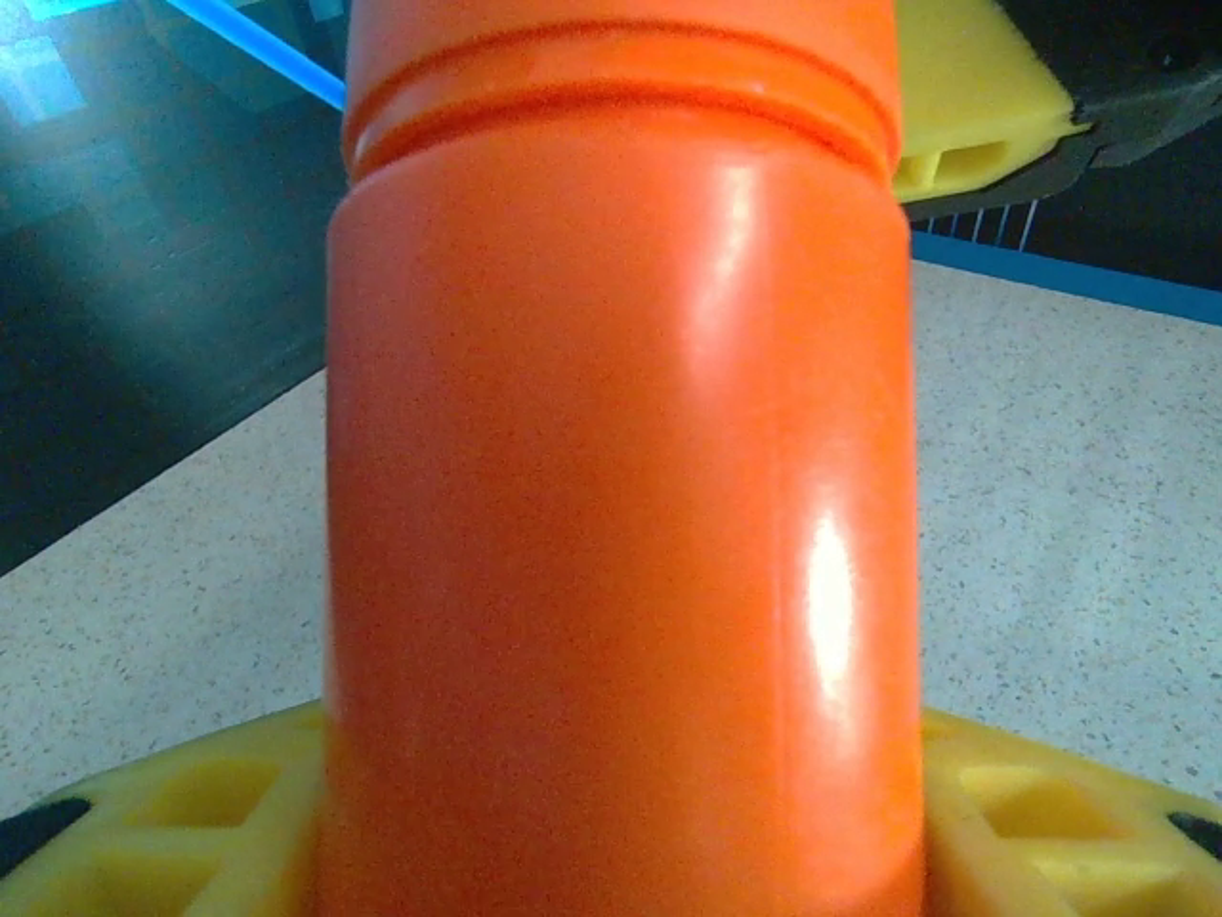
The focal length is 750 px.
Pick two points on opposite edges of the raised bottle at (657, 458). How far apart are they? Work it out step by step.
Actual span: about 4.6 cm
Opposite edges: (329, 458), (913, 458)
Span in the image = 913 - 329 = 584 px
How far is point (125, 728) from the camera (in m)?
0.344
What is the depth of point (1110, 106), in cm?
9.9
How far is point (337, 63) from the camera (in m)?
0.486
